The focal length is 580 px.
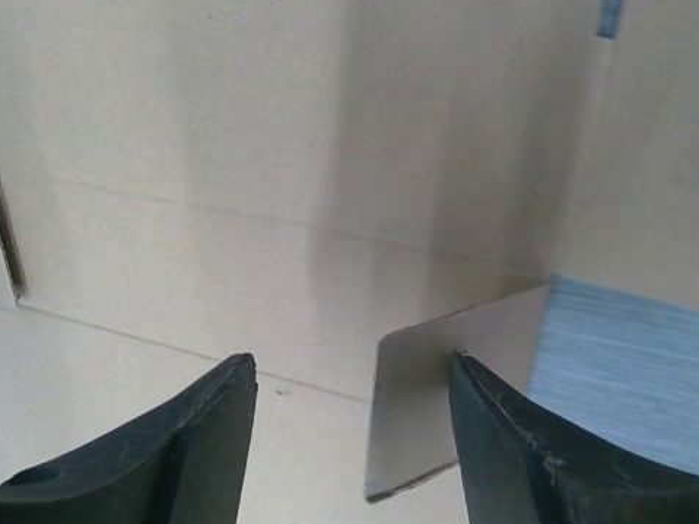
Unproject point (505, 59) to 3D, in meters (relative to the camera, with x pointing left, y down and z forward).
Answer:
(-0.038, -0.049, 0.142)

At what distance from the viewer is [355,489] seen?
22.2cm

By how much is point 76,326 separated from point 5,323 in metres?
0.044

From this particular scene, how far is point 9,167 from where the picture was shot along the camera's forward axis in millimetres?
216

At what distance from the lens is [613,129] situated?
5.50 inches

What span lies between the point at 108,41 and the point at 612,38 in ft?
0.469

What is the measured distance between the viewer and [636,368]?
0.530ft

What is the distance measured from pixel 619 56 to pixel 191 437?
123 millimetres

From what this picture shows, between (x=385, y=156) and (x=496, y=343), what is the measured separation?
61 millimetres

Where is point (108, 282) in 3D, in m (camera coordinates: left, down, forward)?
(0.093, 0.008, 0.222)

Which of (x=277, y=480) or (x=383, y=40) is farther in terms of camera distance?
(x=277, y=480)

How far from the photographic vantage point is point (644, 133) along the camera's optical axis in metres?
0.138

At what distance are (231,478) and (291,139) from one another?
0.318ft

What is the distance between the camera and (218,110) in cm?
17.6

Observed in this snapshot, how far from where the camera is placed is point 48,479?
0.070m

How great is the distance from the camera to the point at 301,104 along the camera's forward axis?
165mm

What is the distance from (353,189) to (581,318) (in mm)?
75

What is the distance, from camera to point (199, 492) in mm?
96

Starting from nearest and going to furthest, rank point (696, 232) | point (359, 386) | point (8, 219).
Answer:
point (696, 232) → point (359, 386) → point (8, 219)

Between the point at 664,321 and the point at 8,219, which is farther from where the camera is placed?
the point at 8,219

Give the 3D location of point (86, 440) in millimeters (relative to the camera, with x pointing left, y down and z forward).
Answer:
(126, 86, 271)

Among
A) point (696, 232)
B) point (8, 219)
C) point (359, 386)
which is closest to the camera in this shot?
point (696, 232)
